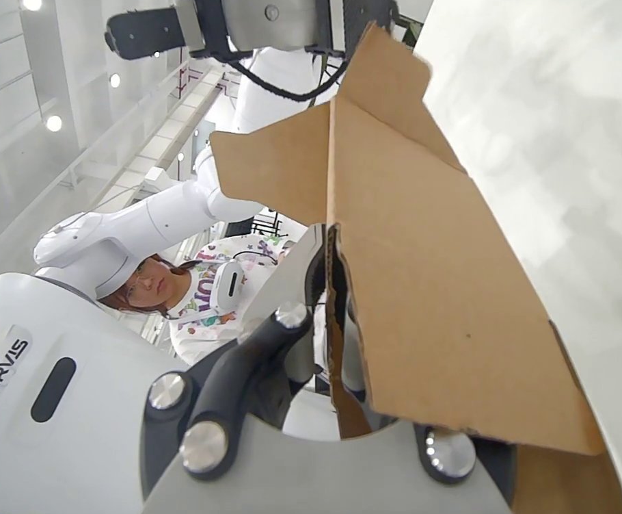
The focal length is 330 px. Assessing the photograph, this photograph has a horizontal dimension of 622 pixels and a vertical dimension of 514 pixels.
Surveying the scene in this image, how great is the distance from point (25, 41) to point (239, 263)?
4952 millimetres

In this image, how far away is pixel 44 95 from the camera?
14.167 ft

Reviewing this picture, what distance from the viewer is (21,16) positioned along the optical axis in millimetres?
3496

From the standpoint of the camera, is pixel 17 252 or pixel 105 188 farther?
pixel 105 188

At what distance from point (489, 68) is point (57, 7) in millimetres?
5421

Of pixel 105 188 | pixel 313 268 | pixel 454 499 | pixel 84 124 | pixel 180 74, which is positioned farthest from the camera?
pixel 180 74

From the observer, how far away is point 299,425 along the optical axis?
1.724 feet

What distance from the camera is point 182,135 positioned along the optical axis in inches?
237.52

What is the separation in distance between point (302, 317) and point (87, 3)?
592.8 cm

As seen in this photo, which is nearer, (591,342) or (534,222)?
(591,342)

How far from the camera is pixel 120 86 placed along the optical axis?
17.009 ft

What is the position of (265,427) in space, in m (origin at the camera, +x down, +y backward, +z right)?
(0.032, -0.067, -0.009)

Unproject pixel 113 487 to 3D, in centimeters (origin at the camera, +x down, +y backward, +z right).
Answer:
(25.8, -39.5, -22.2)

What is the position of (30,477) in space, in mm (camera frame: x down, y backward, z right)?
(220, -344, -280)

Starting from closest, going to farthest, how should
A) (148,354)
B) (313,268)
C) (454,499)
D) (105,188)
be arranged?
(454,499) < (313,268) < (148,354) < (105,188)

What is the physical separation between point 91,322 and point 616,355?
0.533m

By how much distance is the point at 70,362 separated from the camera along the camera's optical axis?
0.400m

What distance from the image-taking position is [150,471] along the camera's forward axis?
65 millimetres

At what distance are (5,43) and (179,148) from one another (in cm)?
279.0

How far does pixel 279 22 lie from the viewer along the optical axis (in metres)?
0.181

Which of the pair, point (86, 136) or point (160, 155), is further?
point (160, 155)

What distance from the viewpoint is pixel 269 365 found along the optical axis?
78mm

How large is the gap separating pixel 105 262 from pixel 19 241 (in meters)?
5.057
